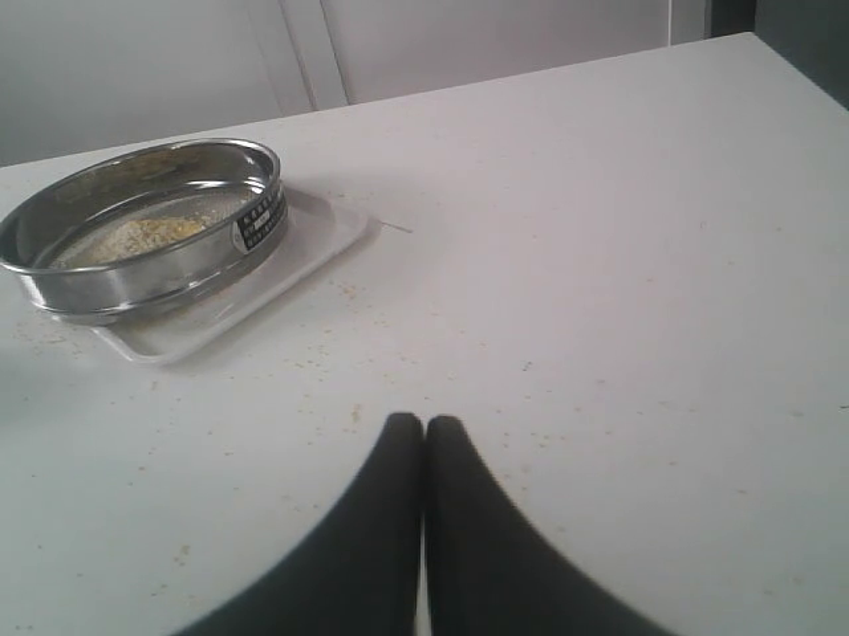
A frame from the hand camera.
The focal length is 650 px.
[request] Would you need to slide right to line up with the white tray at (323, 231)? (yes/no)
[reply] no
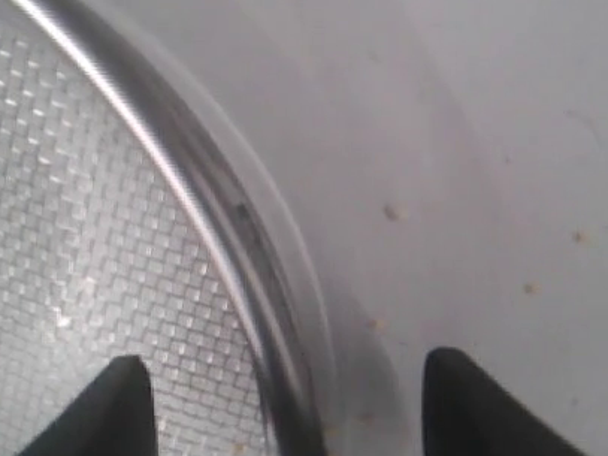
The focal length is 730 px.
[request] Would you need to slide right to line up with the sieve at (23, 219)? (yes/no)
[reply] no
